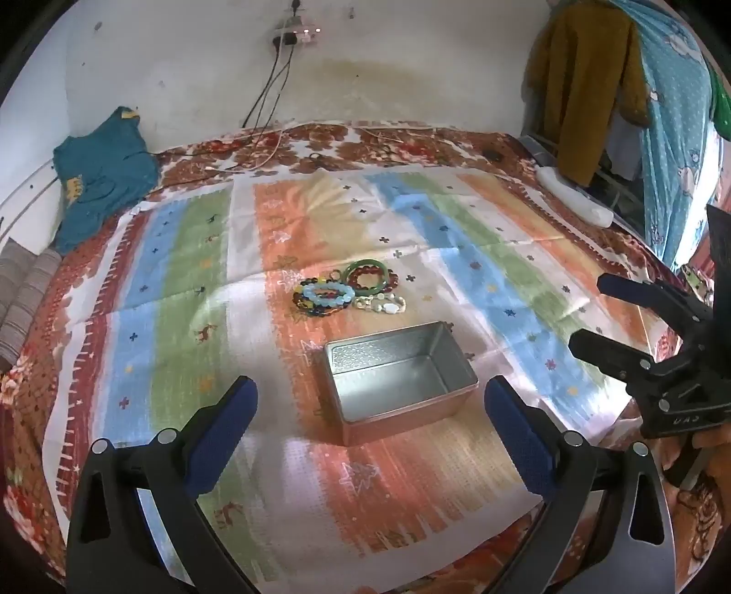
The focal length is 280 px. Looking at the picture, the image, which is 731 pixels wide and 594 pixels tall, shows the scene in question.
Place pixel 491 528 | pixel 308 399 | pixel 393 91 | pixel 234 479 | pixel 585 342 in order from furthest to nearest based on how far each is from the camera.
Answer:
pixel 393 91, pixel 308 399, pixel 234 479, pixel 491 528, pixel 585 342

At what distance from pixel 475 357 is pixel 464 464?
0.475 ft

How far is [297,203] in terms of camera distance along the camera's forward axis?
601mm

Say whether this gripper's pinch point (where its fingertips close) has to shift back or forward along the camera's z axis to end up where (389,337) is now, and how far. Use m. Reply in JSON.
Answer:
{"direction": "forward", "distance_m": 0.175}

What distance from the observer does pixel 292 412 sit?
27.9 cm

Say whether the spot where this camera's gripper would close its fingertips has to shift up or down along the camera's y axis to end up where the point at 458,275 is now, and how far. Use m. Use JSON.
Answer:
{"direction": "up", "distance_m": 0.081}

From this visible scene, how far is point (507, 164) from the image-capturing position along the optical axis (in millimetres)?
996

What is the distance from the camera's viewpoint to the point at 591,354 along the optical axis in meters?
0.116

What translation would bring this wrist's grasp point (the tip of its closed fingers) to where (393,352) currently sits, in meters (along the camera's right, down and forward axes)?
(0.027, 0.026, 0.197)

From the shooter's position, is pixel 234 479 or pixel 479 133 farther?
pixel 479 133

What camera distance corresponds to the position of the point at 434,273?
0.471 metres

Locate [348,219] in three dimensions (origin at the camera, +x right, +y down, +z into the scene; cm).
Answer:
(-4.6, -17.3, 57.2)

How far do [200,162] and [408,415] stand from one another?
94.3 cm

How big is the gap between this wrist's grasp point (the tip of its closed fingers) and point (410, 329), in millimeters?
182

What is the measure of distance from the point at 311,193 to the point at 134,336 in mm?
498

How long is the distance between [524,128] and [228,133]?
4.736 ft

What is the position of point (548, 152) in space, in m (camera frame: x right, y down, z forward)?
(0.863, -0.723, 1.024)

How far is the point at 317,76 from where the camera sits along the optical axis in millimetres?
782

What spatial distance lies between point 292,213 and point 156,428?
1.590 ft

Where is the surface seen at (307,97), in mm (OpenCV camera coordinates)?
(-236, -768, 833)

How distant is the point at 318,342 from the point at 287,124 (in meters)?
0.932

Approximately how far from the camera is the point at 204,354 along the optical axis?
1.030 ft

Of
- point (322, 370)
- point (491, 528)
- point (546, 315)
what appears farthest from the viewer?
point (546, 315)

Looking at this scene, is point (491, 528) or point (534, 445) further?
point (491, 528)

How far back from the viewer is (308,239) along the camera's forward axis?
0.510 metres

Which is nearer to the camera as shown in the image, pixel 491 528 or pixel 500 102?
pixel 491 528

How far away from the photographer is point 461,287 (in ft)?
1.534
